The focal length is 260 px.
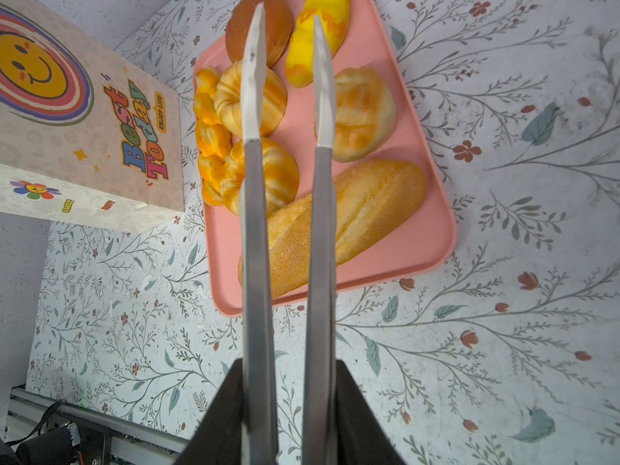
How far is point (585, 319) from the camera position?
0.187 meters

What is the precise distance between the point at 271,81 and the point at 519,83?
0.765 ft

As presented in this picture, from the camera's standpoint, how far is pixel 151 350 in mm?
363

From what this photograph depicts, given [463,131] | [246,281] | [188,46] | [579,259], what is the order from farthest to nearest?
[188,46] → [463,131] → [579,259] → [246,281]

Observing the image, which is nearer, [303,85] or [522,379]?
[522,379]

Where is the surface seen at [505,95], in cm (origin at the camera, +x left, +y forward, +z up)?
(-16.0, 22.4, 10.6)

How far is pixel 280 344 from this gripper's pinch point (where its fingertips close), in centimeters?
19.5

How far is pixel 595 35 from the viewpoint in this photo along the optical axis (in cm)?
20.6

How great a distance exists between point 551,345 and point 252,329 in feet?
0.718

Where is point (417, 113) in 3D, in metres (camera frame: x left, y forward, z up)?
(-0.100, 0.252, 0.106)

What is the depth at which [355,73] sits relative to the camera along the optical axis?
23.3 centimetres

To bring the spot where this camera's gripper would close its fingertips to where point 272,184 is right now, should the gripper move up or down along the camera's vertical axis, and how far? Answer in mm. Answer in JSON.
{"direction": "up", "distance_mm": 94}

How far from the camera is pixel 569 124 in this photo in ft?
0.671

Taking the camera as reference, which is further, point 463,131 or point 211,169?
point 211,169

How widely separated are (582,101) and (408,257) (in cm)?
16.1

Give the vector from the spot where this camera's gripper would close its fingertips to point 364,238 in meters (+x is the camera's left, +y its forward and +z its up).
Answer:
(-0.051, 0.118, 0.044)

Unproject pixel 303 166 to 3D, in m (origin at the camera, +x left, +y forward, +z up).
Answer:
(0.008, 0.295, 0.071)

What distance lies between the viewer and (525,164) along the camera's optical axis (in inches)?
8.35

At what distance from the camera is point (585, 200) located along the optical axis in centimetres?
19.5

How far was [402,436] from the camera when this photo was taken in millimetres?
220

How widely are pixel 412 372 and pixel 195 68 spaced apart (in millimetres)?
477

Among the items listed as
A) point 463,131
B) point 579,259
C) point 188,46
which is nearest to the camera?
point 579,259

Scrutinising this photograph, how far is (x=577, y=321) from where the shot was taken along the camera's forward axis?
0.188m

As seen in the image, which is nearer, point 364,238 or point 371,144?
point 364,238

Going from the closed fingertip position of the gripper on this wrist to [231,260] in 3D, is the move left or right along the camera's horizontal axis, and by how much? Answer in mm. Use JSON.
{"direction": "left", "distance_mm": 91}

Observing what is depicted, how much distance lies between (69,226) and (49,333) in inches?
8.30

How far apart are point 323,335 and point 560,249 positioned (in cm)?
20.9
